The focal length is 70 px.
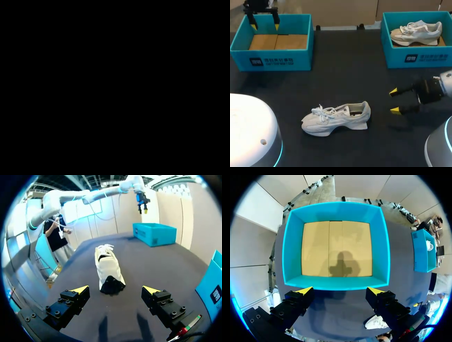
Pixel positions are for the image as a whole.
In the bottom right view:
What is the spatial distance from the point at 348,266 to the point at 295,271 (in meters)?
0.248

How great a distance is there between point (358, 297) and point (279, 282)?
19.46 inches

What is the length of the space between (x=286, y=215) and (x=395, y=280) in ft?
6.959

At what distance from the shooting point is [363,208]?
0.225 m

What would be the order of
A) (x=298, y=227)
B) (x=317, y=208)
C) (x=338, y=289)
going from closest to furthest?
(x=338, y=289) < (x=317, y=208) < (x=298, y=227)

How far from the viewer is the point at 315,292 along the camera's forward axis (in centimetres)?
34.3

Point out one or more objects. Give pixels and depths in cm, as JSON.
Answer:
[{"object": "shoebox", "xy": [335, 283], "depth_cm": 24.9}]

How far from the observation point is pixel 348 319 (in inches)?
13.52

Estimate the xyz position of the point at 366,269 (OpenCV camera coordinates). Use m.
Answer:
(0.127, 0.043, 0.340)

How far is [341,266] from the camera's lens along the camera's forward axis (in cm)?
34.0

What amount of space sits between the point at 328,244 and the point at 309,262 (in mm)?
125

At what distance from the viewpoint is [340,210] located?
0.832ft

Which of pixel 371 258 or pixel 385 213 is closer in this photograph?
pixel 371 258

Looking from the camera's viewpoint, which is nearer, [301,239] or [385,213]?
[301,239]

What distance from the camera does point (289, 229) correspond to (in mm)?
222

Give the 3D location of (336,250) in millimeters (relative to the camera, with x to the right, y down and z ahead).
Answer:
(-16, -44, 340)

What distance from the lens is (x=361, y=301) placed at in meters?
0.344

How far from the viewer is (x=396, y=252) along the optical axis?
346 mm
